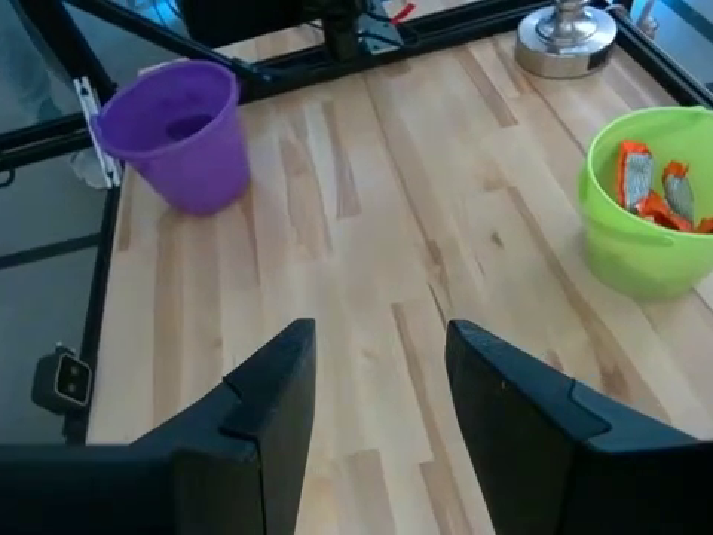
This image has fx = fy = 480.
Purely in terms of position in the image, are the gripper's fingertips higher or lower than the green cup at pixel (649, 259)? Lower.
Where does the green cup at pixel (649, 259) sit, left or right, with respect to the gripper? Right!
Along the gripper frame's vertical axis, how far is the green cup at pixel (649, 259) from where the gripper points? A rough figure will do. Down by 3 inches.
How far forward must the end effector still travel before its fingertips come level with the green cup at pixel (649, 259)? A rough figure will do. 11 inches.
